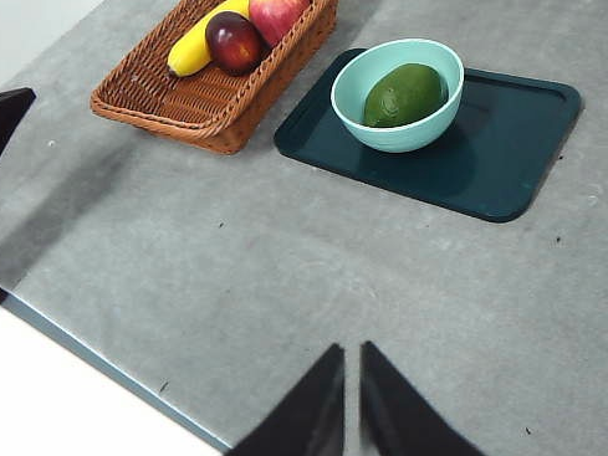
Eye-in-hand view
Query: Give the 3D distance separating point (368, 127) and point (412, 66).
Result: 81 mm.
Query: What's the depth of point (139, 254) in this frame?
Result: 545 mm.
Query: What's the length of the vector from point (156, 353) to point (139, 254)?
Result: 113 mm.
Query: the depth at point (412, 66)?
Result: 500 mm.
